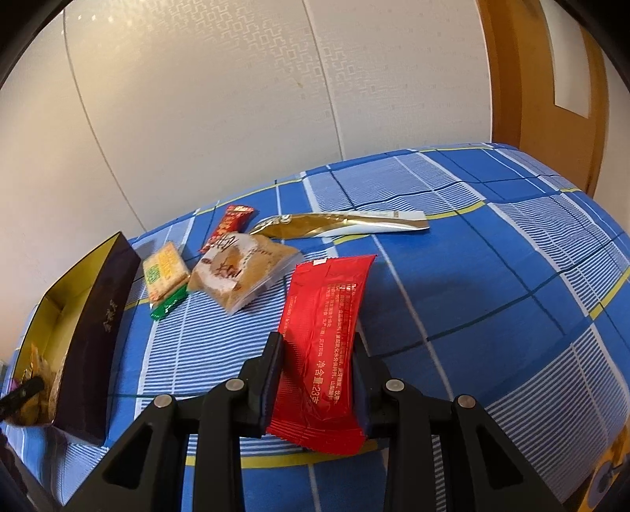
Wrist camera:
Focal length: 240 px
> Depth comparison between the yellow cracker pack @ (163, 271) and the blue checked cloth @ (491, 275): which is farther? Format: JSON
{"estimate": "yellow cracker pack"}
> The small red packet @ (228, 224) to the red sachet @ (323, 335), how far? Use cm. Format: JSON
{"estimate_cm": 18.4}
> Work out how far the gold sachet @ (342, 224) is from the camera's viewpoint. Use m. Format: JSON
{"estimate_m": 0.206}
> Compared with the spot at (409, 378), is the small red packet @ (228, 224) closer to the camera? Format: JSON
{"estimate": false}
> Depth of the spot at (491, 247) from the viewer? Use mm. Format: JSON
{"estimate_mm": 160}
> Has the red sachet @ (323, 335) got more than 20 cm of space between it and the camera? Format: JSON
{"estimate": false}
